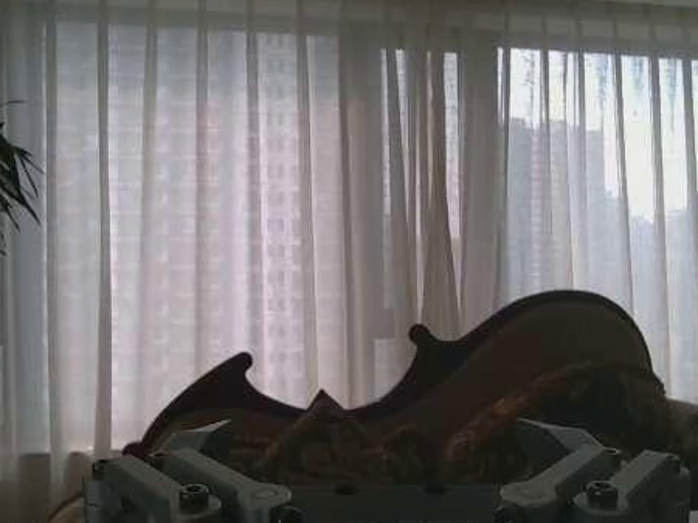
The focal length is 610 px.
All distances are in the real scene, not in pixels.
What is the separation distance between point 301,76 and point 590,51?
1313 mm

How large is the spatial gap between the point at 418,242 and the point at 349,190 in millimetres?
360

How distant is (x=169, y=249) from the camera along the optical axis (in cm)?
239.3

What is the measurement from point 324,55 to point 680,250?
1.80m

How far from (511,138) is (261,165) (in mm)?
1089

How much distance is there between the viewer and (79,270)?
2.33 meters

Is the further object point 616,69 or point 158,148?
point 616,69

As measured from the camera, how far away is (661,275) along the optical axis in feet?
8.95

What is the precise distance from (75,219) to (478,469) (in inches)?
68.44

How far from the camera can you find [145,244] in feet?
7.80

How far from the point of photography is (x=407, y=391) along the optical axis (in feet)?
6.21

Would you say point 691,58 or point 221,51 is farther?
point 691,58

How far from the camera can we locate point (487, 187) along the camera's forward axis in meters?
2.65

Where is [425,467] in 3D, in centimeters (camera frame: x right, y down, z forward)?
(21.3, 57.1, 166.7)

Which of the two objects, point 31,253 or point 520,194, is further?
point 520,194

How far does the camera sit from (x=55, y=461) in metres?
2.27

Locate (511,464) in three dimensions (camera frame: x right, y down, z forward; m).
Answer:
(0.432, 0.541, 1.602)

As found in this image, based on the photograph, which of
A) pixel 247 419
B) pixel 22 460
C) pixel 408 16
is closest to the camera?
pixel 247 419

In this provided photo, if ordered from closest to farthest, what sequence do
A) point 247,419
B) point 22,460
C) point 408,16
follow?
point 247,419 → point 22,460 → point 408,16

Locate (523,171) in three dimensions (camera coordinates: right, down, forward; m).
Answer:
(0.761, -0.393, 2.685)

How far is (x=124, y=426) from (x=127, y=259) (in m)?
0.64

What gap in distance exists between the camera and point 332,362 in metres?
2.47

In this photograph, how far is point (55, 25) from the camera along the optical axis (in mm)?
2380
